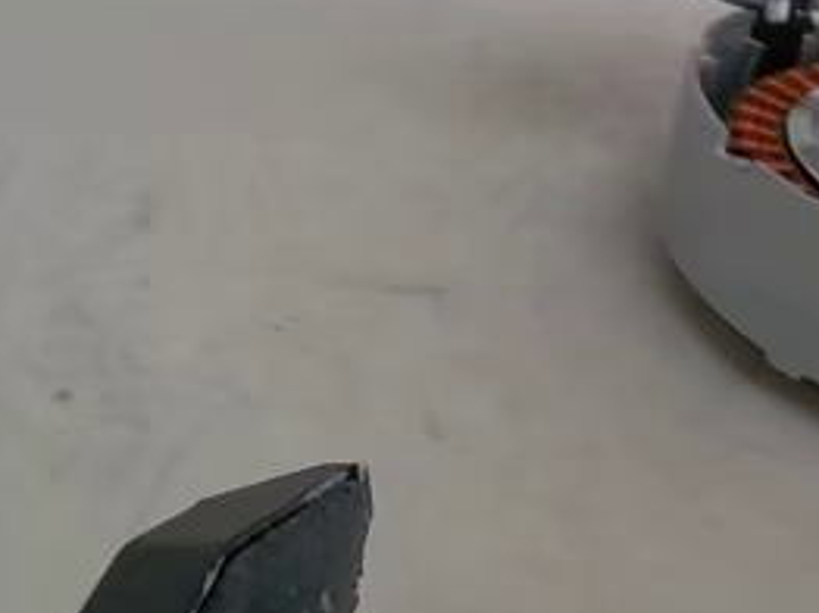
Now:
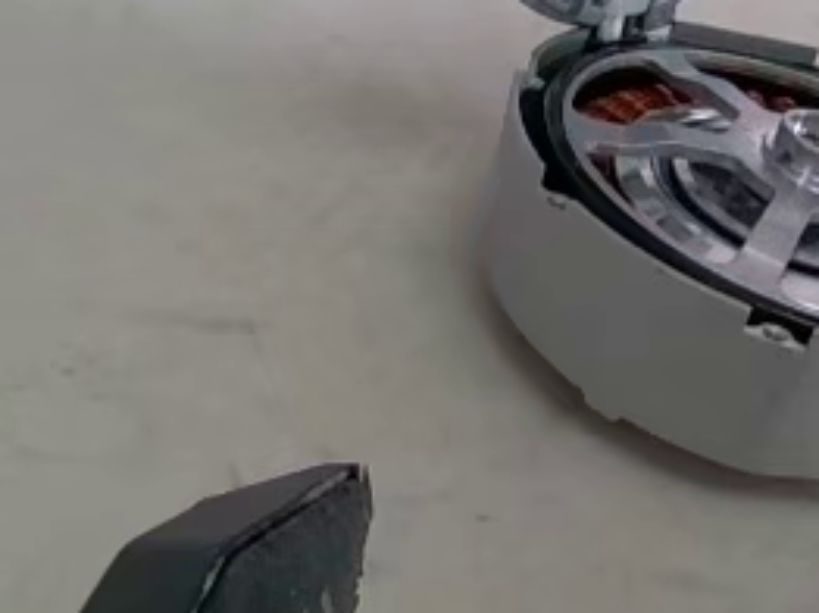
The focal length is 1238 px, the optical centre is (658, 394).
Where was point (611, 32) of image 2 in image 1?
[777, 13]
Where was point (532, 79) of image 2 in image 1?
[705, 56]
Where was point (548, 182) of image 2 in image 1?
[730, 146]
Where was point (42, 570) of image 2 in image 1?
hidden
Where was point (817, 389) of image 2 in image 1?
out of view
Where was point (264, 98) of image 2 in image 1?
[441, 88]
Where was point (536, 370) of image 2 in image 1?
[713, 334]
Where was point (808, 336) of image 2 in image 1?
out of view
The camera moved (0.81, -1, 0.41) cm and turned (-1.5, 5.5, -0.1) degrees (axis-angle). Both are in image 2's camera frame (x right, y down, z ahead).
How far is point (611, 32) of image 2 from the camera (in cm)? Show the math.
In image 1: (777, 13)
Lens distortion: small
Without the rotation = (777, 13) rotated by (1.5, -5.5, 0.1) degrees = (659, -21)
Disparity in y = -21 - 32 = -53 px
Pixels from centre = -21 - 394 = -415 px
Depth = (focal length * move down - pixels from centre * move ahead) / disparity = (1238 * (-1) - (-415) * 0.41) / (-53) = (-1238 - (-170.15)) / (-53) = -1067.85 / (-53) = 20.1 cm
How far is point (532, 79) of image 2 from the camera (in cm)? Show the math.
In image 1: (705, 56)
Lens distortion: small
Without the rotation = (705, 56) rotated by (1.5, -5.5, 0.1) degrees = (587, 21)
Disparity in y = 21 - 79 = -58 px
Pixels from centre = 21 - 394 = -373 px
Depth = (focal length * move down - pixels from centre * move ahead) / disparity = (1238 * (-1) - (-373) * 0.41) / (-58) = (-1238 - (-152.93)) / (-58) = -1085.07 / (-58) = 18.7 cm
